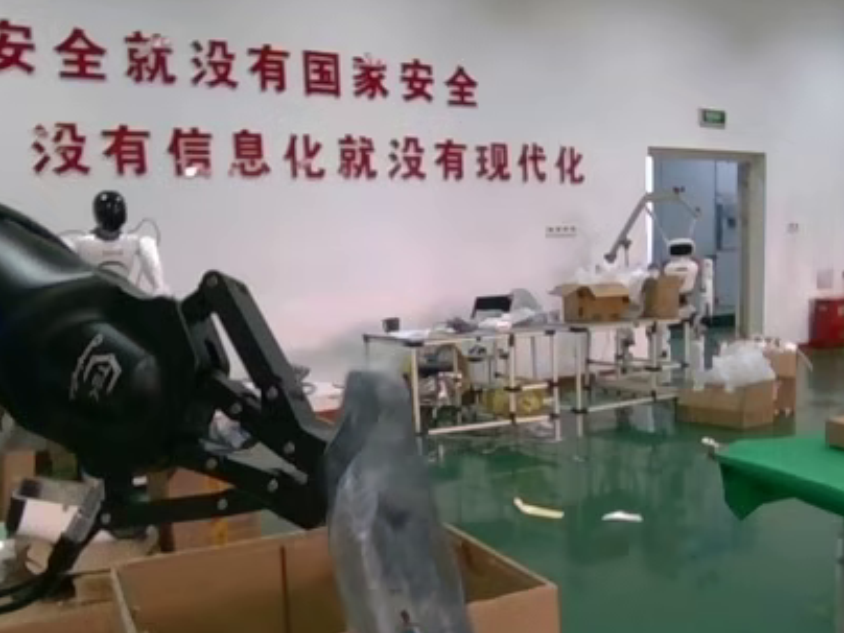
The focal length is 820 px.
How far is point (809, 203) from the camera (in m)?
7.56
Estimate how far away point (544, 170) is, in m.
6.25
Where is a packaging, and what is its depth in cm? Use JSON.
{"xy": [744, 408], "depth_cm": 472.8}
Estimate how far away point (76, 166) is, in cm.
477.7
